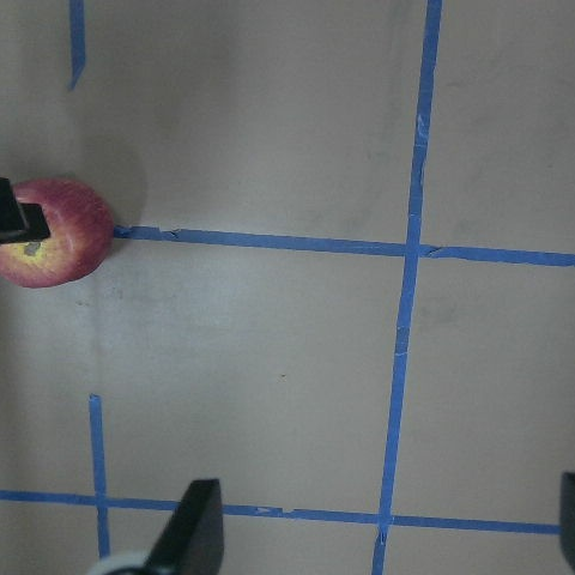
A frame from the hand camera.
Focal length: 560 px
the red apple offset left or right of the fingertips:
0.19 metres to the left
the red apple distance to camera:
0.37 metres
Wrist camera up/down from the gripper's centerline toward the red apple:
Up
